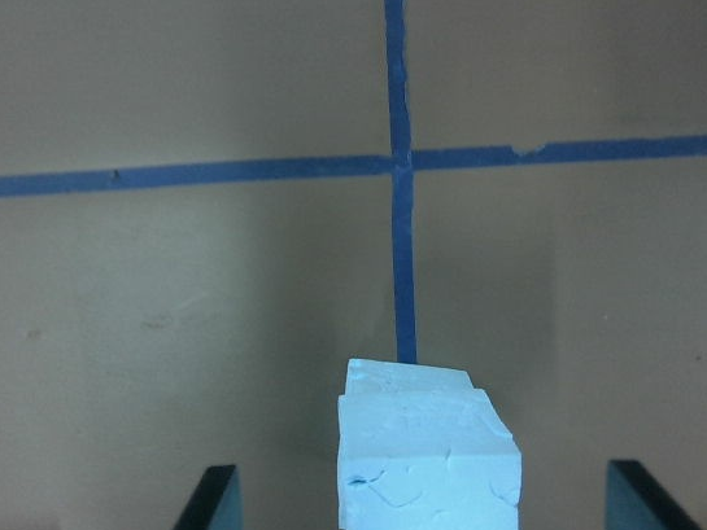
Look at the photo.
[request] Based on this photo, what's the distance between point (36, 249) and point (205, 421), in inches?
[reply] roughly 4.7 in
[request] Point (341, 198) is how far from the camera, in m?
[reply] Approximately 0.294 m.
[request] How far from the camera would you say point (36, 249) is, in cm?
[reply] I'd estimate 30.0 cm.
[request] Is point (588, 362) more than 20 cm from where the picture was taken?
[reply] Yes.
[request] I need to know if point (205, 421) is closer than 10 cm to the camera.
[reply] No.
